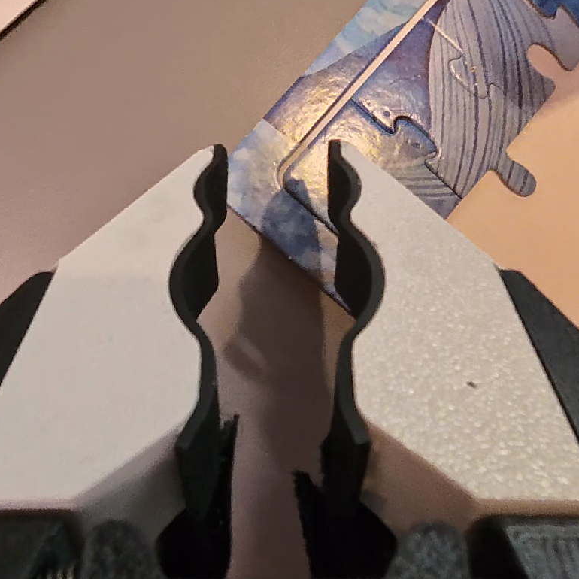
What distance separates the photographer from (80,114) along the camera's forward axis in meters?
0.173

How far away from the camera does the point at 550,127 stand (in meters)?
0.188

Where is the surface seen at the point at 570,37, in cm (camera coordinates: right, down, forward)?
(8.9, -8.2, 18.5)

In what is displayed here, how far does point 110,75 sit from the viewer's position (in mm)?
173

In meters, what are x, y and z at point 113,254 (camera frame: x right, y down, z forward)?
(-0.028, -0.007, 0.097)

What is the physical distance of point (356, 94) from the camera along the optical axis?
18.0cm

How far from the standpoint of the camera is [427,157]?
0.184 metres

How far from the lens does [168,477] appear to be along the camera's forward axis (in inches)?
2.86

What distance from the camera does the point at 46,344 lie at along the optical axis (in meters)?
0.082

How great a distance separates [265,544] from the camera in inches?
7.46

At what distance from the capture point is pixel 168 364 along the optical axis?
0.080 meters
